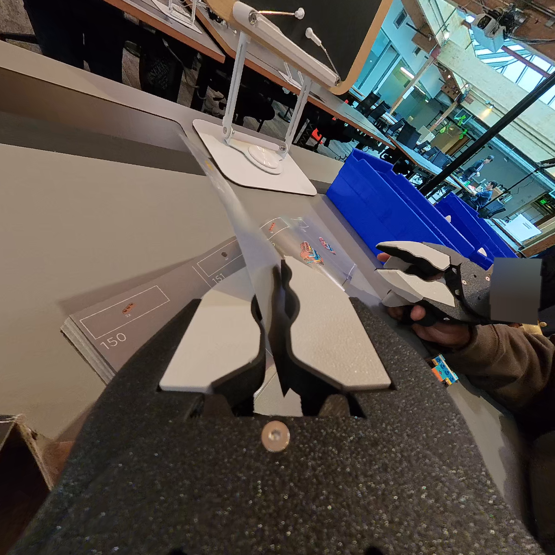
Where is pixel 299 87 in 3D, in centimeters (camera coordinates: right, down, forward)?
(16.0, -135.6, 166.1)

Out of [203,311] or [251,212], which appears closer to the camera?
[203,311]

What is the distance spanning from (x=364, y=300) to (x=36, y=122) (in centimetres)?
42.9

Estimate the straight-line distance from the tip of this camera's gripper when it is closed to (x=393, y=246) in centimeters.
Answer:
19.0

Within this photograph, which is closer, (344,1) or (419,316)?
(419,316)

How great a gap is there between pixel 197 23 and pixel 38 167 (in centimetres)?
188.1

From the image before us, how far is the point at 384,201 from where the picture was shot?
42.7cm

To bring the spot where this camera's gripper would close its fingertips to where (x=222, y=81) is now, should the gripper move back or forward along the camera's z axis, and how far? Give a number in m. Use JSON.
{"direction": "forward", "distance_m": 1.653}

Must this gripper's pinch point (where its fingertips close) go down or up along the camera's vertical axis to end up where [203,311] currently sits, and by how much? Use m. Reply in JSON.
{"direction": "down", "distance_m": 0.022}

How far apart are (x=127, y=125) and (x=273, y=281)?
0.330 metres

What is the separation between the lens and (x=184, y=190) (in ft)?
0.932

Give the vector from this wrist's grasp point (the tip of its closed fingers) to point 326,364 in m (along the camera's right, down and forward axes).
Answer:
(0.015, 0.035, -0.075)

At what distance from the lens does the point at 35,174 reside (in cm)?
19.7

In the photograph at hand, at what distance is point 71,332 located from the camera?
0.148 meters

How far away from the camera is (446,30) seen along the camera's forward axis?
4975mm

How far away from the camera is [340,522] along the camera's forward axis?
0.128 feet

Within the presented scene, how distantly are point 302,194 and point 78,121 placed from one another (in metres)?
0.335

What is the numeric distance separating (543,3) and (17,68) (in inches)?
293.12

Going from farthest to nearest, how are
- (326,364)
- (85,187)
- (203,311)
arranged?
1. (85,187)
2. (203,311)
3. (326,364)

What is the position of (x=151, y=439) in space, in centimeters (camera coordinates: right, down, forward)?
(-2.7, 3.4, 4.9)

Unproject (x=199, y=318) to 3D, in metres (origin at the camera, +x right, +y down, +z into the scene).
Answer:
(-0.029, 0.015, 0.086)

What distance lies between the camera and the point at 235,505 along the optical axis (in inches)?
1.61

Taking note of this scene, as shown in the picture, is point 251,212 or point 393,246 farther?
point 251,212

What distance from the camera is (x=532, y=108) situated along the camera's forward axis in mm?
4521

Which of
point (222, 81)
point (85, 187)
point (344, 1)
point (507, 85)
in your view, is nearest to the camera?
point (85, 187)

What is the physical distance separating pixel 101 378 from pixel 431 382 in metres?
0.174

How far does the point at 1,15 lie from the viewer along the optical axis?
1629 millimetres
